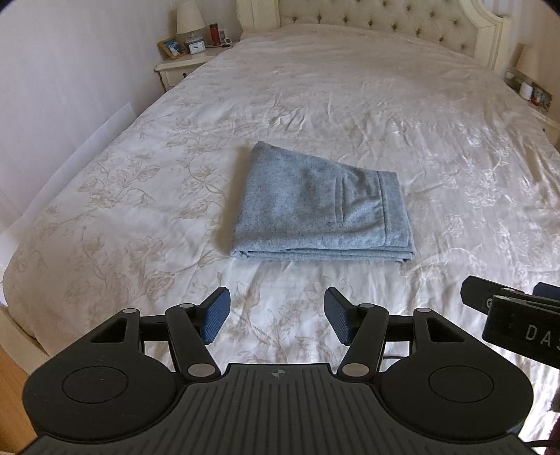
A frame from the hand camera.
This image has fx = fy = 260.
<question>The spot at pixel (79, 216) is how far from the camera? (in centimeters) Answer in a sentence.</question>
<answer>The spot at pixel (79, 216) appears at a camera distance of 44.0cm.</answer>
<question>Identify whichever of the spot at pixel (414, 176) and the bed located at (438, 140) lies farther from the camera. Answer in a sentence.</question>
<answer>Of the spot at pixel (414, 176) and the bed located at (438, 140), the more remote from the camera is the bed located at (438, 140).</answer>
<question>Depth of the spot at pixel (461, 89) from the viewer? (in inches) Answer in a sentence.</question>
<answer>The camera is separated from the spot at pixel (461, 89) by 30.7in.</answer>
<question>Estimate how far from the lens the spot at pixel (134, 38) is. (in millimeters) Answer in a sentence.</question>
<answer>The camera sees the spot at pixel (134, 38) at a depth of 1104mm.</answer>
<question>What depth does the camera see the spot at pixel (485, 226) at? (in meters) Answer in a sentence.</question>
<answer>Measured from the camera, the spot at pixel (485, 226) is 0.389m away.</answer>
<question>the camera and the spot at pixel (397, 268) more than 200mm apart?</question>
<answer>yes</answer>
